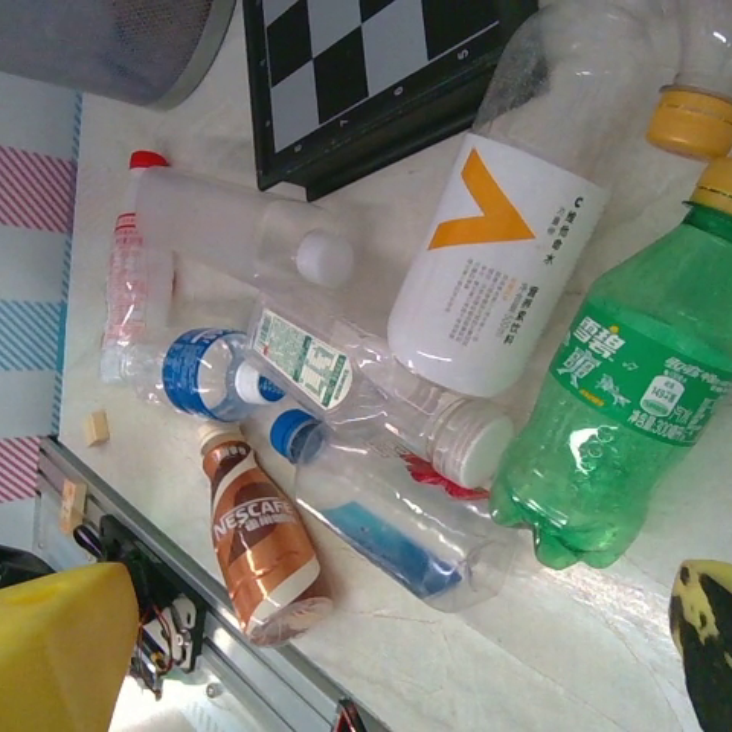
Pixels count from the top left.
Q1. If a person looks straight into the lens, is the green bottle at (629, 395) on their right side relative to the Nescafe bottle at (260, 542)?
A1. no

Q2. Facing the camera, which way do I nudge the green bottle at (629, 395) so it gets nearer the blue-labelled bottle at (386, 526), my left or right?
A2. right

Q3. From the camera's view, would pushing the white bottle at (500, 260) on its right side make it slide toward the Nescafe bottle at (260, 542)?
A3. yes

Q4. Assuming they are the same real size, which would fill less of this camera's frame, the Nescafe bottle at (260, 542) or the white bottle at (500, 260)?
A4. the Nescafe bottle

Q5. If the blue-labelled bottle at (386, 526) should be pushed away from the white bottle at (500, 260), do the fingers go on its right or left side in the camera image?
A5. right

